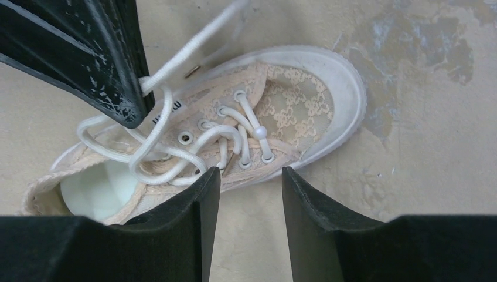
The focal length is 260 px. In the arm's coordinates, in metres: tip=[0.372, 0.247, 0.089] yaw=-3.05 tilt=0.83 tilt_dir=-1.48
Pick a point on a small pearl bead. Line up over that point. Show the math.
Small pearl bead: at (259, 131)
Spot straight below the gripper: (250, 165)
Offset right in the picture ≈ 0.006 m
Offset up in the picture ≈ 0.024 m
Picture right, in the arm's axes = (cos(yaw), sin(yaw)) = (cos(-3.05), sin(-3.05)) = (-0.996, -0.091)
Picture up, in the arm's axes = (-sin(yaw), cos(yaw)) = (0.091, -0.996)
Move = offset right × picture right + offset up × picture up = 0.006 × (-0.996, -0.091) + 0.024 × (0.091, -0.996) = (-0.004, -0.024) m
Target = tip + move = (0.372, 0.247) + (-0.004, -0.024) = (0.368, 0.223) m
Distance to move = √((-0.004)² + (-0.024)²) = 0.024 m
Lined up to begin with (within 0.02 m)? 0.024 ≥ 0.02, so no
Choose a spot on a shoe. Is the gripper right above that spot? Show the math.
Shoe: at (269, 111)
Spot straight below the gripper: (250, 165)
Offset right in the picture ≈ 0.014 m
Offset up in the picture ≈ 0.038 m
Picture right, in the arm's axes = (cos(yaw), sin(yaw)) = (cos(-3.05), sin(-3.05)) = (-0.996, -0.091)
Picture up, in the arm's axes = (-sin(yaw), cos(yaw)) = (0.091, -0.996)
Move = offset right × picture right + offset up × picture up = 0.014 × (-0.996, -0.091) + 0.038 × (0.091, -0.996) = (-0.010, -0.039) m
Target = tip + move = (0.372, 0.247) + (-0.010, -0.039) = (0.362, 0.208) m
Distance to move = √((-0.010)² + (-0.039)²) = 0.040 m
Lined up (within 0.02 m)? 0.040 ≥ 0.02, so no
